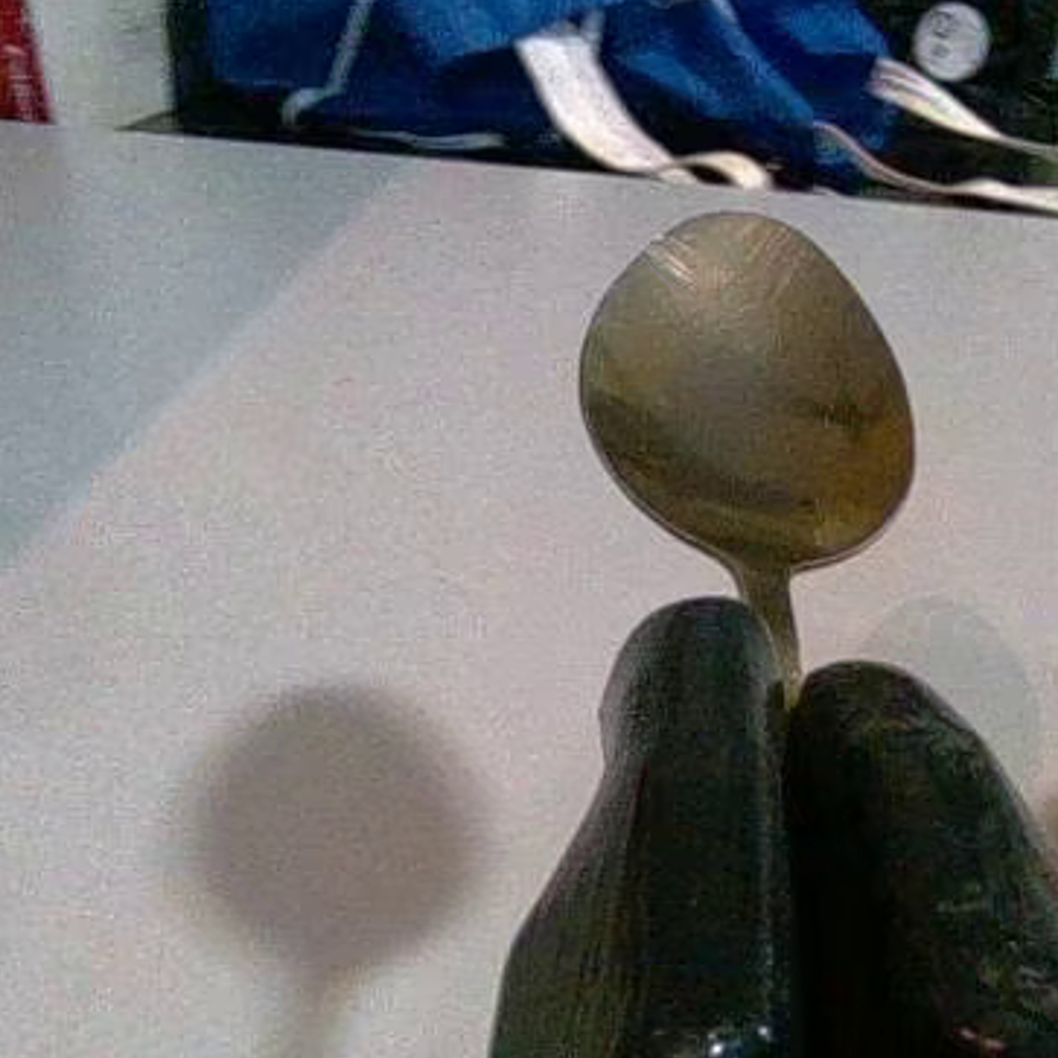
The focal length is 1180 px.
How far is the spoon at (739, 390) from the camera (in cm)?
13.3
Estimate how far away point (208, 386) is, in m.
0.311
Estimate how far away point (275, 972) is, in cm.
15.6
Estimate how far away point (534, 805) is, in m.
0.187
